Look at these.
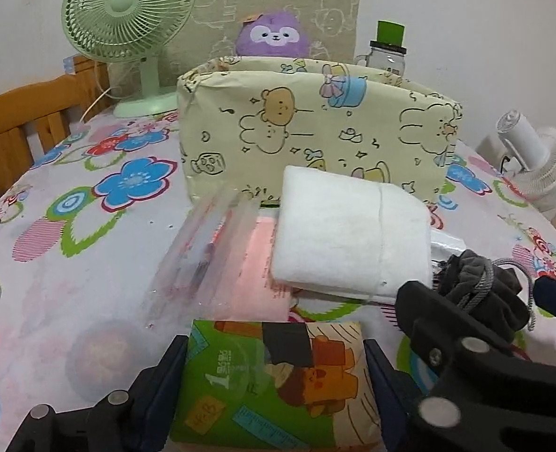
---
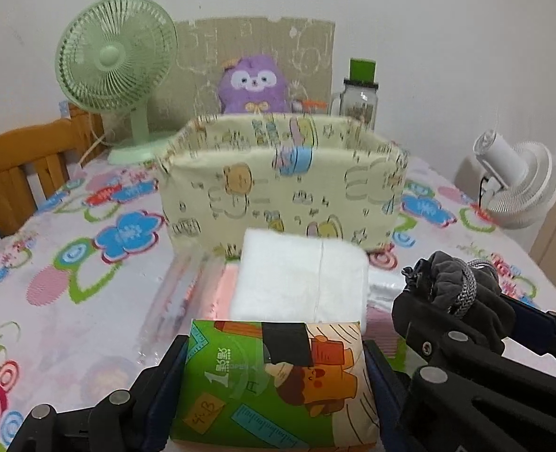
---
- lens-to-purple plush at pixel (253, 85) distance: 52.7 centimeters
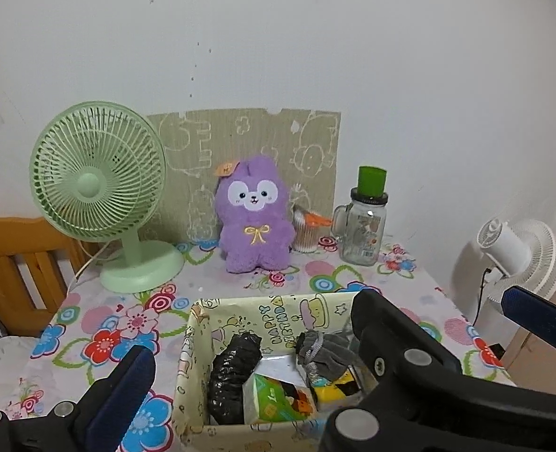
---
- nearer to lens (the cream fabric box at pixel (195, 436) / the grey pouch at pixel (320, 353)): the cream fabric box
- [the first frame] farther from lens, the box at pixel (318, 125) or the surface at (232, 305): the box at pixel (318, 125)
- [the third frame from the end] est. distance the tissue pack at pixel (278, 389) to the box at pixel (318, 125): 14.9 centimeters
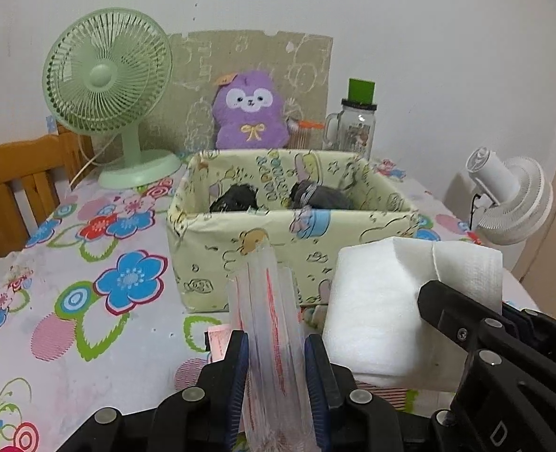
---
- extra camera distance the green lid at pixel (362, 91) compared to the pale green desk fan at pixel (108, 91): 15.7 centimeters
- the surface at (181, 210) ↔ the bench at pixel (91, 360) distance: 14.9 centimeters
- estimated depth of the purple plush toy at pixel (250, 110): 51.8 centimeters
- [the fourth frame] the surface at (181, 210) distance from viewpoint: 21.1 centimeters
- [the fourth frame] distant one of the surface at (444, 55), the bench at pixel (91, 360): the surface at (444, 55)
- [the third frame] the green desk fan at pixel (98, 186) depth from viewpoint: 33.1 centimeters
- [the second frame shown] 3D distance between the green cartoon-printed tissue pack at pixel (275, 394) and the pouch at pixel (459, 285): 8.5 centimeters
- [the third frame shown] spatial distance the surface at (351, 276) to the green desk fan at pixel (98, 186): 44.2 centimeters
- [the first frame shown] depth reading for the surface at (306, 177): 15.8 centimeters
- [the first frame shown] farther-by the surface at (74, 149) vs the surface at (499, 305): 22.9 centimeters
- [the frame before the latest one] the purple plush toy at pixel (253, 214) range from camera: 50.7 centimeters
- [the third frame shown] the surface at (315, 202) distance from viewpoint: 64.2 centimeters
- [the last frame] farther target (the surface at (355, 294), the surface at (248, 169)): the surface at (248, 169)
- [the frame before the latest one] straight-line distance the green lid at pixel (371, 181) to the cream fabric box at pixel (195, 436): 46.5 centimeters
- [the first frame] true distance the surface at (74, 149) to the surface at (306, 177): 37.0 centimeters
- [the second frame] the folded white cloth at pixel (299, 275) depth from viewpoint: 18.3 centimeters
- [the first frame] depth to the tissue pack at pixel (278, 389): 8.5 centimeters
